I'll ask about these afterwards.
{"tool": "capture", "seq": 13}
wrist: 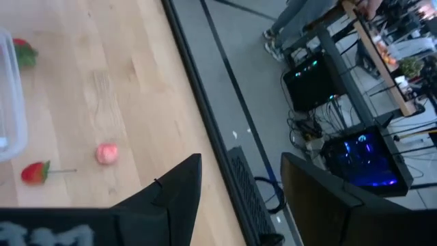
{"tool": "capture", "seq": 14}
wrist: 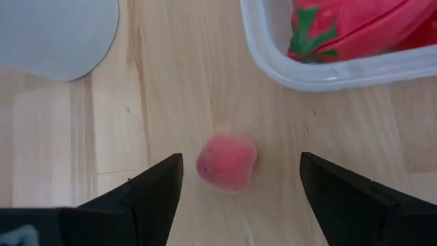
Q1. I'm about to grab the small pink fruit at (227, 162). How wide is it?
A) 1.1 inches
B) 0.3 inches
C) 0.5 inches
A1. A

